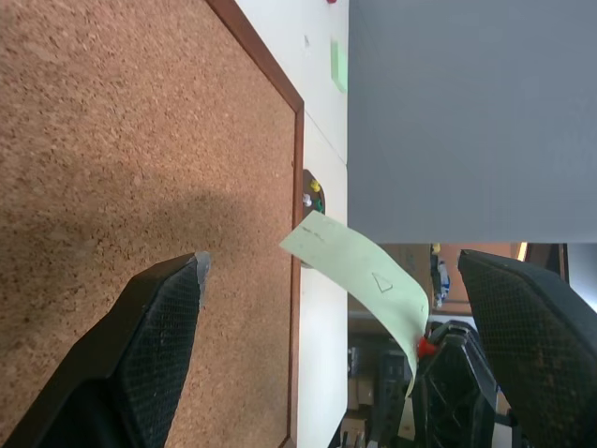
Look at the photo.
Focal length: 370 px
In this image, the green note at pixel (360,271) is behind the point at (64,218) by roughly three centimetres.
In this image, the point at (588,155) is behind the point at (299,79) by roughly twenty-seven centimetres.
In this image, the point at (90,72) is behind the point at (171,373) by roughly four centimetres.
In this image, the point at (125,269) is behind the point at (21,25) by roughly three centimetres.
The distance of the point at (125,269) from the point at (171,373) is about six centimetres.
